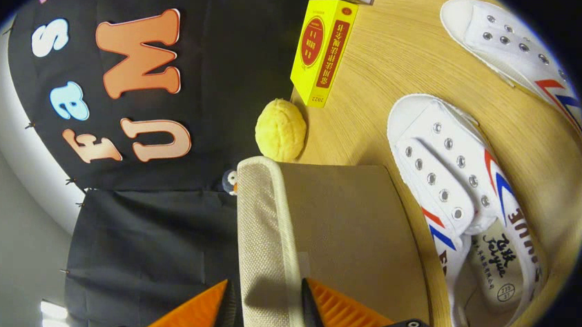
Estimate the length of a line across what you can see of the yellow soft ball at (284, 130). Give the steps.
Actual size ≈ 12.1 cm
Edges: (255, 126), (304, 134)
Size in the image = √((304 - 255)² + (134 - 126)²) = 50 px
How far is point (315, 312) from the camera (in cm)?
9.2
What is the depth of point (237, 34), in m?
0.530
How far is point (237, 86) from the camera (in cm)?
70.9
